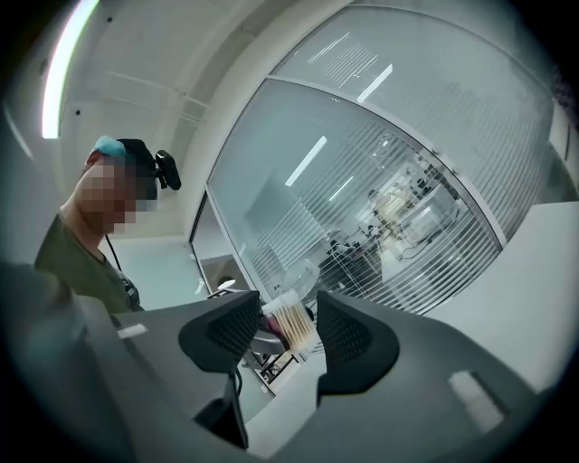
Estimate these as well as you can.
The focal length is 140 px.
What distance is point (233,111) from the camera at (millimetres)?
919 mm

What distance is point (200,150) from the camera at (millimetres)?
1257 mm

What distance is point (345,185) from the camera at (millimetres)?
518 mm

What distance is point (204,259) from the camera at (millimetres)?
1549 mm

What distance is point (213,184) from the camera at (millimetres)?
1119 mm

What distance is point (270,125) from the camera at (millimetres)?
733 mm

